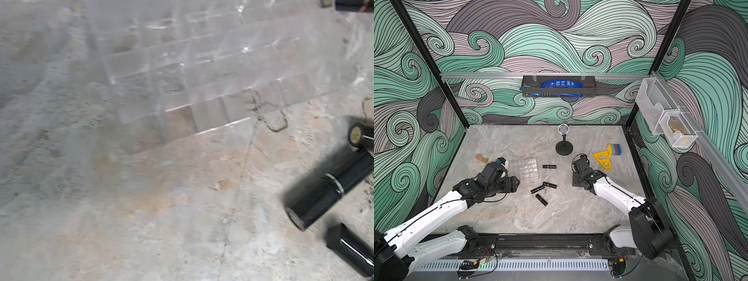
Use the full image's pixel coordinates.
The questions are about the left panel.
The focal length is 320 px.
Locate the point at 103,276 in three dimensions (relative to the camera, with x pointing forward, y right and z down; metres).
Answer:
(0.214, -0.050, 0.078)

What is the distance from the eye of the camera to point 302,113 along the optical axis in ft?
0.790

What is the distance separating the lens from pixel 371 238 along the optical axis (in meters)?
0.238

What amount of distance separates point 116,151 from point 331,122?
0.164 m

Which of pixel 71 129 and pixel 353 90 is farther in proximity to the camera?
pixel 353 90

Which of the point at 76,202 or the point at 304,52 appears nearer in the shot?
the point at 76,202

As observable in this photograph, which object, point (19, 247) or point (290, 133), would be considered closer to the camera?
point (19, 247)

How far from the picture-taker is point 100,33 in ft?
0.744

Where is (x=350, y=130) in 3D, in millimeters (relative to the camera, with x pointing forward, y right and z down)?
(244, 133, -8)

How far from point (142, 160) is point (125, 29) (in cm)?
8.6

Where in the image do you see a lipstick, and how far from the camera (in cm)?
[371,266], 21.9 cm

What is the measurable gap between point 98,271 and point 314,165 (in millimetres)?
164

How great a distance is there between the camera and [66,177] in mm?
216

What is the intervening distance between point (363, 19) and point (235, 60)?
0.409 ft

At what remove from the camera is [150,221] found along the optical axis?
220 millimetres

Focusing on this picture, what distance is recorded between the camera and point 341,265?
0.765 ft

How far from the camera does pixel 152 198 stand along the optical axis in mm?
221

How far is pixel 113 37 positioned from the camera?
0.747 feet
